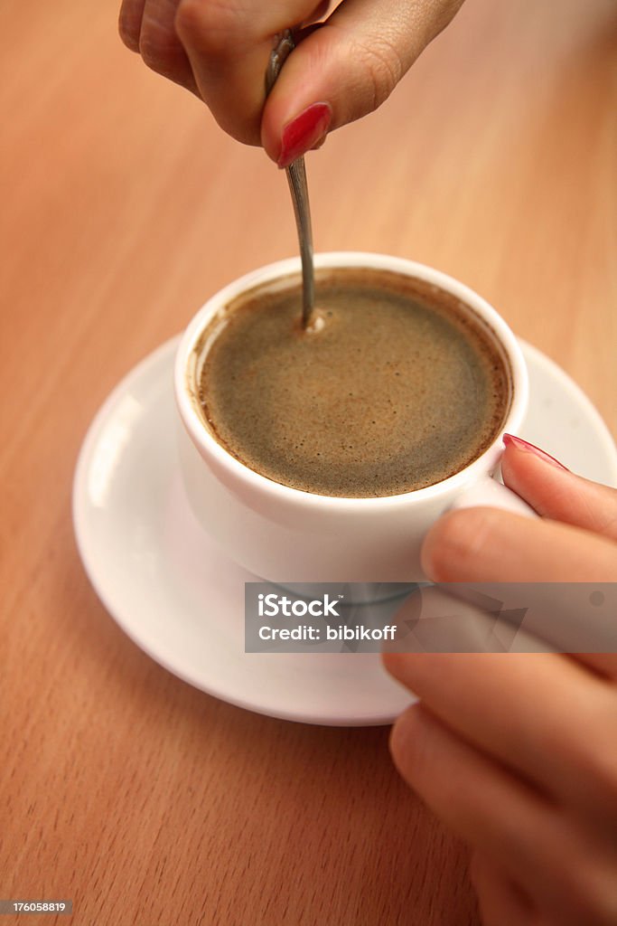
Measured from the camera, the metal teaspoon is 29.9 centimeters away.
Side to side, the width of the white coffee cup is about 7.9 centimeters.
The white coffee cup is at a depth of 28.3 centimeters.
